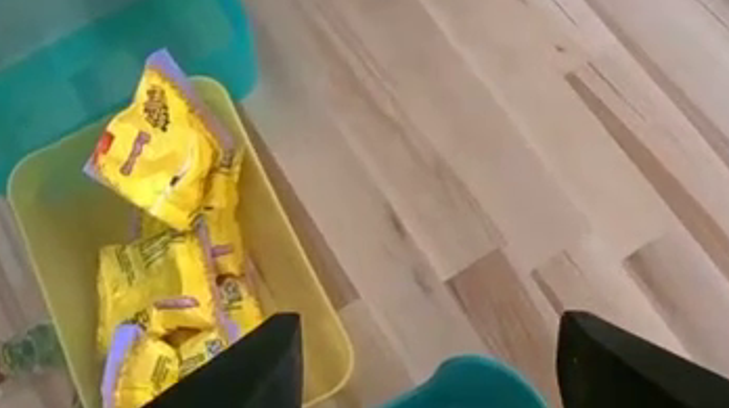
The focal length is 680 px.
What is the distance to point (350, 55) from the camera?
1.451 feet

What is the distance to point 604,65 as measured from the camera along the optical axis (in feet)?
1.39

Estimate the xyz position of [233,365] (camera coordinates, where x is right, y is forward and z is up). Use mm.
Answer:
(-16, 84, -20)

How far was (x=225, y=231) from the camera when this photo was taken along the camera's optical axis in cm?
39.4

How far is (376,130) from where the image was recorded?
0.42 metres

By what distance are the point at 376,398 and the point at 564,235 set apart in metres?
0.14

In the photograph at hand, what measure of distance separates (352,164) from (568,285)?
5.74 inches

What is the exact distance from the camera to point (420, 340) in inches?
14.94

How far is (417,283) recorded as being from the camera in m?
0.39

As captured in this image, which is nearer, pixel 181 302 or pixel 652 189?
pixel 181 302

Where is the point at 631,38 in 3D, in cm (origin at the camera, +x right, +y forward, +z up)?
(16.8, 42.7, 10.4)

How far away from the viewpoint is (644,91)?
41.5 cm

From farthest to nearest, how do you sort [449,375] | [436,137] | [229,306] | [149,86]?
[436,137] → [229,306] → [149,86] → [449,375]

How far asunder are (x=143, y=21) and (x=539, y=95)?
267mm

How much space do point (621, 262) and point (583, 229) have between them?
0.03m

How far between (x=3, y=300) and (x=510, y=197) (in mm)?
310

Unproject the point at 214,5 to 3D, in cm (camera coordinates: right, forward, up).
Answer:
(-10.0, 46.2, 13.4)

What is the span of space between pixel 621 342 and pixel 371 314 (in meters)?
0.30

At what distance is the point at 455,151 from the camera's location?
414mm

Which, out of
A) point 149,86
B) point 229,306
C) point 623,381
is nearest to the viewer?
point 623,381

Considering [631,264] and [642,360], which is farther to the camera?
[631,264]

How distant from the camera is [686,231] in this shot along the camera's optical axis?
0.39 m

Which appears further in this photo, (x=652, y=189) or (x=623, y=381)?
(x=652, y=189)
